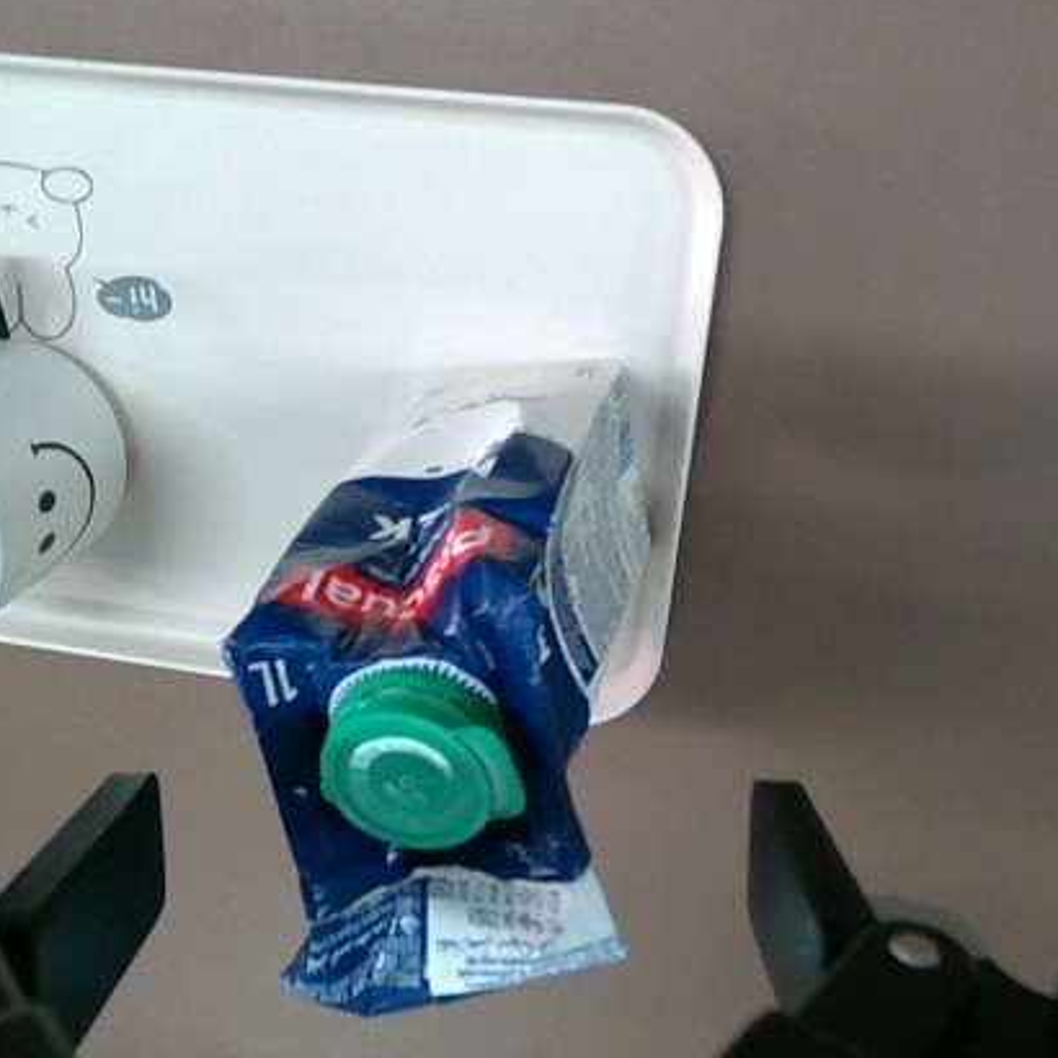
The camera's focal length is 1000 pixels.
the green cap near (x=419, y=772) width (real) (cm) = 3.3
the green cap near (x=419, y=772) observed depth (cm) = 16.6
